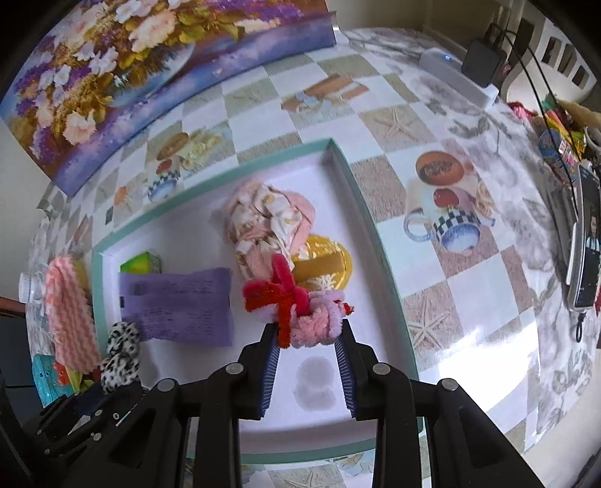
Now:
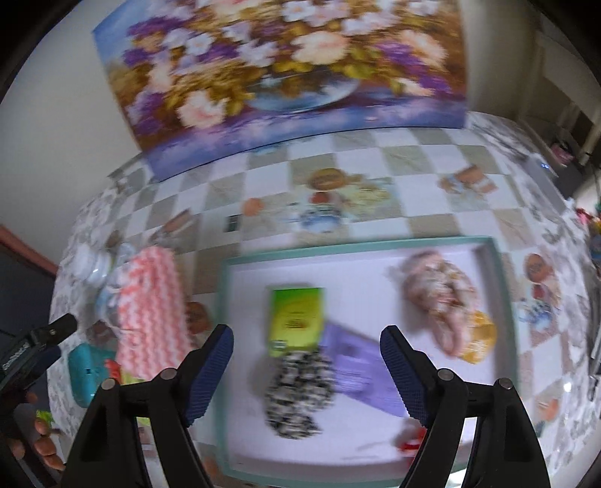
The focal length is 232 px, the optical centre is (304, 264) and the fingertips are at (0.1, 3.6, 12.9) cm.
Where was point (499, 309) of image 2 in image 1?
[364, 230]
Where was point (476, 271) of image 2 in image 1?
[327, 188]
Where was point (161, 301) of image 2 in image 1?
[70, 299]
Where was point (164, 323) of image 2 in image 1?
[74, 317]
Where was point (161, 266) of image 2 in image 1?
[64, 271]
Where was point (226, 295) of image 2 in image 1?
[99, 281]
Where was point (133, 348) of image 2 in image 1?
[62, 346]
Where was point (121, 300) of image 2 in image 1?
[47, 309]
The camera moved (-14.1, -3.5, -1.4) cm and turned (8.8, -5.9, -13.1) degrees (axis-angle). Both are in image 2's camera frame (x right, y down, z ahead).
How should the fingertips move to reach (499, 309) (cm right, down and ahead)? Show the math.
In image 1: (364, 230)
Lens distortion: too large to triangulate
Depth by eye ≈ 17.5 cm
Right of the camera ≈ 20.5 cm
Down from the camera ≈ 4.7 cm
From the fingertips = (right, down, depth) - fingertips = (20.5, 4.7, 17.5) - (0.1, 3.6, 12.9) = (20.4, 1.1, 4.6) cm
Between the fingers? no
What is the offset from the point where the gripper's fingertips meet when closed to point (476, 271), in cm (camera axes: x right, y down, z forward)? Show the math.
In image 1: (327, 188)
Lens distortion: too large to triangulate
Depth by eye ≈ 20.3 cm
Right of the camera ≈ 18.9 cm
Down from the camera ≈ 0.8 cm
From the fingertips = (right, down, depth) - fingertips = (18.9, 0.8, 20.3) - (0.1, 3.6, 12.9) = (18.8, -2.8, 7.4) cm
Between the fingers? no
